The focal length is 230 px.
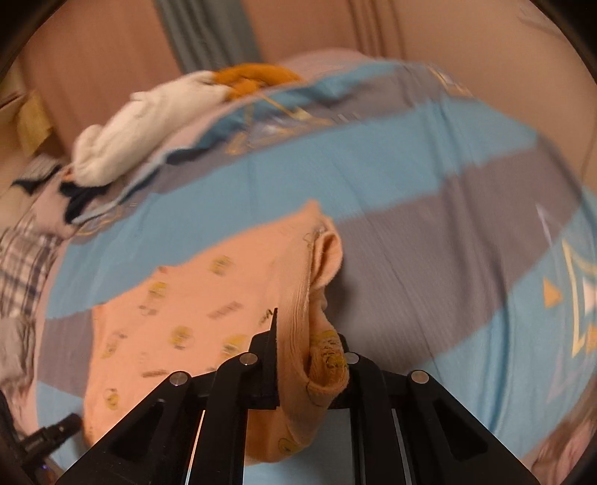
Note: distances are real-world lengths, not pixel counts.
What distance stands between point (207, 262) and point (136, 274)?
154 millimetres

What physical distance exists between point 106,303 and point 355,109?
2.088ft

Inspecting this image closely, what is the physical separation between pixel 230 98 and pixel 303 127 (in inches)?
13.78

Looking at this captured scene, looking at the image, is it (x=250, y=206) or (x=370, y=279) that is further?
(x=250, y=206)

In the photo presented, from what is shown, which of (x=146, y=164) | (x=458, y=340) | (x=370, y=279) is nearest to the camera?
(x=458, y=340)

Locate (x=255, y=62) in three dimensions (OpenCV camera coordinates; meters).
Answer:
(-0.236, -1.088, 0.934)

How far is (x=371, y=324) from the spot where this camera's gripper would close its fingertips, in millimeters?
80

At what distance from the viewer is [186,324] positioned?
22.2 cm

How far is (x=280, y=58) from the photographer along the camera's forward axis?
2.997 ft

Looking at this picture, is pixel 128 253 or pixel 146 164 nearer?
pixel 128 253

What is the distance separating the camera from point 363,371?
0.238ft

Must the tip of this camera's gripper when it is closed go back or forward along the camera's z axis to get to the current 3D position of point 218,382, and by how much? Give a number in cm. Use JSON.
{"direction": "back", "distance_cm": 6.4}

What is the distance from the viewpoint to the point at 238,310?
0.710ft

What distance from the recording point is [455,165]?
0.251 m

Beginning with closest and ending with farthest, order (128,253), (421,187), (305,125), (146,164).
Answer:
(421,187), (128,253), (305,125), (146,164)

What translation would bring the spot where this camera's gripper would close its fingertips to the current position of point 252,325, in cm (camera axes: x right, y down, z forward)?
(-4.3, 2.6, 7.3)

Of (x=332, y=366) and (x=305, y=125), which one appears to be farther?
(x=305, y=125)

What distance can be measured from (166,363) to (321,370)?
0.665 feet

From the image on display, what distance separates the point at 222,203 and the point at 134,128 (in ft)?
1.387

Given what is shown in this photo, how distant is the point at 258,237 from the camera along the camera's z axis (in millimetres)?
257

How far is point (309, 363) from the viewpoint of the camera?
84 mm

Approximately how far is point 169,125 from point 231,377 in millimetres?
686

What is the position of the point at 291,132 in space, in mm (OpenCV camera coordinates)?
(-13, -271, 451)

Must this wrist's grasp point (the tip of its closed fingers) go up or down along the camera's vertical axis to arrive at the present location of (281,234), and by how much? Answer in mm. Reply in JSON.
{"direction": "up", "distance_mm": 61}

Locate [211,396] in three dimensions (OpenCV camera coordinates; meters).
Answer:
(-0.027, 0.044, 0.059)

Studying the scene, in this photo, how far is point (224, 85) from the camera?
569mm

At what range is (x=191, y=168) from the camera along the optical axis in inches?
18.90
